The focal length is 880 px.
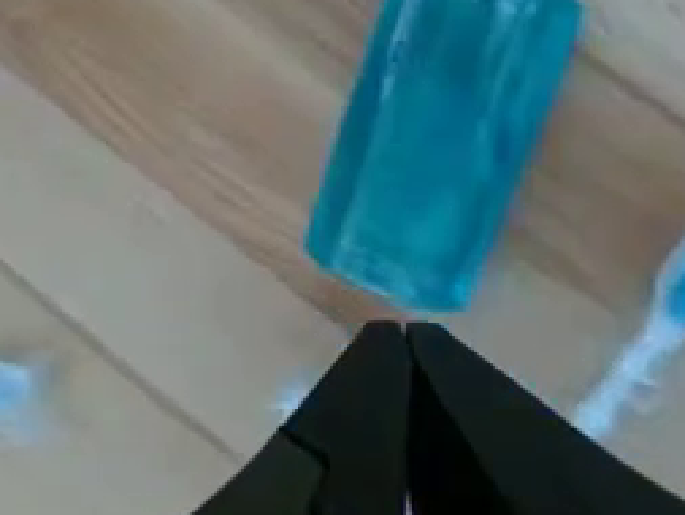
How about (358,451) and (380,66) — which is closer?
(358,451)

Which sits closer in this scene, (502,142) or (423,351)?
(423,351)

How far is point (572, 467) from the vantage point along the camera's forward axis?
2.74 inches

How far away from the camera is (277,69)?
0.19 meters

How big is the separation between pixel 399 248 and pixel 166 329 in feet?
0.23

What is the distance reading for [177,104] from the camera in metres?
0.20

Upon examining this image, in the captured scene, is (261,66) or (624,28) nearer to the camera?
(624,28)

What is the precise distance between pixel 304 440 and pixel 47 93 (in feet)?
0.52

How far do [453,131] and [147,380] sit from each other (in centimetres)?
10.3

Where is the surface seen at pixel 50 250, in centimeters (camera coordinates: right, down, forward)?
(-7.3, -0.2, 21.7)

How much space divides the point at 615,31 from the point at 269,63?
0.07 m

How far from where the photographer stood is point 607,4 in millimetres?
166

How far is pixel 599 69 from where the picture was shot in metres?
0.17

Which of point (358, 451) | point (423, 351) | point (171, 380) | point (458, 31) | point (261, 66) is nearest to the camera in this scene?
point (358, 451)

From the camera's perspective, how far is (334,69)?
185 mm

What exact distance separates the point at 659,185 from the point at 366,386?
10.7 cm

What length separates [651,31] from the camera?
6.49 inches

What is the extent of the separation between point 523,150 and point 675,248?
3.6 centimetres

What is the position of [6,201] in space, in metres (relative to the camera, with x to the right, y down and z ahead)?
(-0.084, -0.014, 0.218)

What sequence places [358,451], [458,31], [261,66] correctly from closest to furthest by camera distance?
[358,451], [458,31], [261,66]

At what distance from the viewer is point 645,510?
0.208ft

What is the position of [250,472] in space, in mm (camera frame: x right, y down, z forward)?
(-7, 17, 69)

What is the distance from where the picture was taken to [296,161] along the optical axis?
192 millimetres
